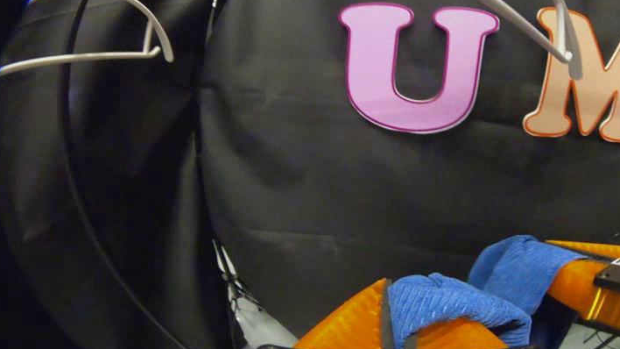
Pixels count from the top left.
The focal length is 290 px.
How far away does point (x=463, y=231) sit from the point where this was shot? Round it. 51 cm
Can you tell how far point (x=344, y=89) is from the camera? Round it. 53 cm
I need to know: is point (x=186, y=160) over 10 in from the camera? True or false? true
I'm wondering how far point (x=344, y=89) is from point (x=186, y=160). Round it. 41 cm
